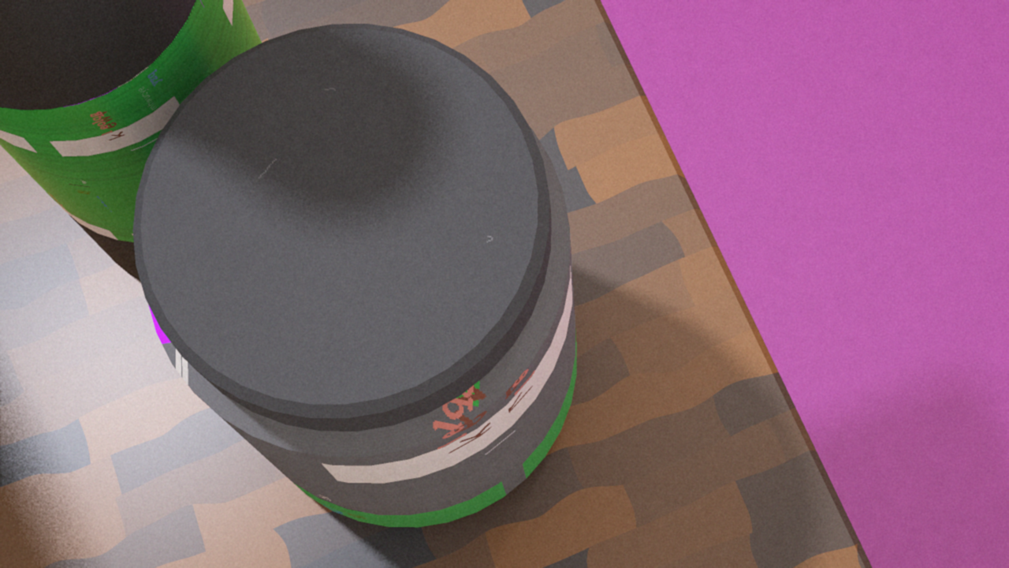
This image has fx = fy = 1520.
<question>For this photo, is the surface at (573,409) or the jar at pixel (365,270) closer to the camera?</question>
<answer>The jar at pixel (365,270)</answer>
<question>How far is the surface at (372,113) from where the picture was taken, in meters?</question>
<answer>0.277 m</answer>
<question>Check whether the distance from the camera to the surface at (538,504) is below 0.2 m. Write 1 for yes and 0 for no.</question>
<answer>0</answer>
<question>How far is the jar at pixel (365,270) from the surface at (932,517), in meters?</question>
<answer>0.897 m</answer>
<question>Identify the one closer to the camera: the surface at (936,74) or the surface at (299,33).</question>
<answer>The surface at (299,33)</answer>
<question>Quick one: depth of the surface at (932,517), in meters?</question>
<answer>1.085 m</answer>
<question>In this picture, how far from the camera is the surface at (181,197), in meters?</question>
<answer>0.274 m</answer>
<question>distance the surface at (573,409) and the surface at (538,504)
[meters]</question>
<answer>0.025 m</answer>
